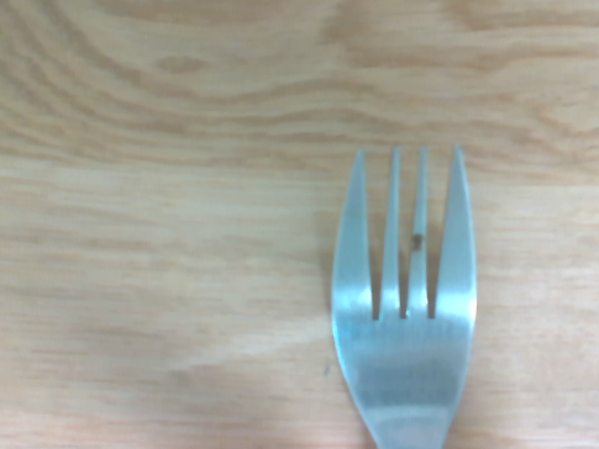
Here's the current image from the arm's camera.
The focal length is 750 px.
If you stretched a string from the surface at column 47, row 143 straight to the surface at column 168, row 201, how long would it be?
A: 2.9 cm
B: 4.7 cm
A
Judge whether the surface at column 8, row 316 lies more than 30 cm away from the camera.
A: No
B: Yes
A
Estimate depth: the surface at column 198, row 279.
A: 4.0 cm
B: 16.3 cm
C: 8.1 cm
D: 2.0 cm
B
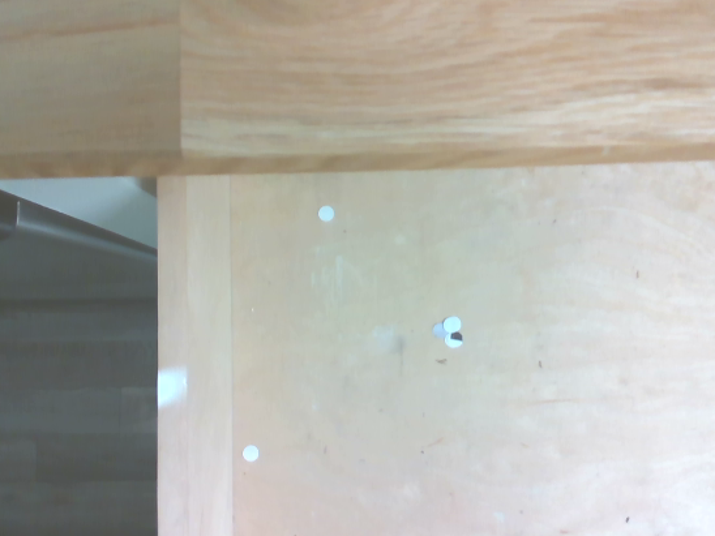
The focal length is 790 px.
If you stretched a string from the surface at column 560, row 492 straight to the surface at column 239, row 509, how long would it be?
A: 29.1 cm
B: 93.4 cm
C: 52.2 cm
D: 16.3 cm
D
Judge whether the surface at column 407, row 11 lies more than 15 cm away from the camera.
A: No
B: Yes
B
Estimate depth: the surface at column 184, row 89.
A: 11.2 cm
B: 22.4 cm
B
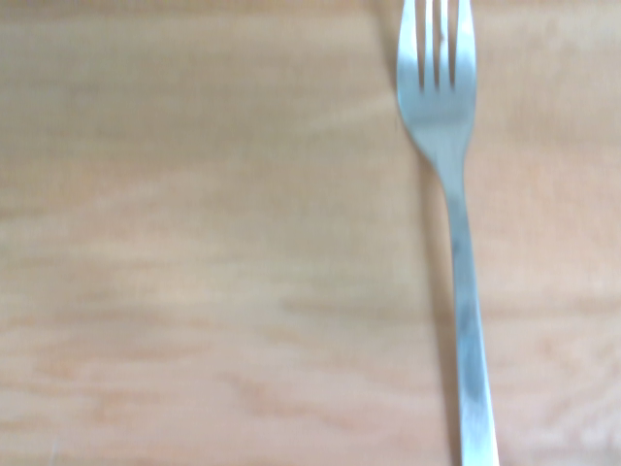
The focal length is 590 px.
If you stretched a string from the surface at column 29, row 66 straight to the surface at column 604, row 386, how long would it be?
A: 51.3 cm
B: 24.4 cm
B
Judge whether the surface at column 147, row 191 lies more than 50 cm away from the camera.
A: No
B: Yes
A
Estimate depth: the surface at column 408, row 175.
A: 32.6 cm
B: 70.8 cm
C: 48.1 cm
D: 22.2 cm
D
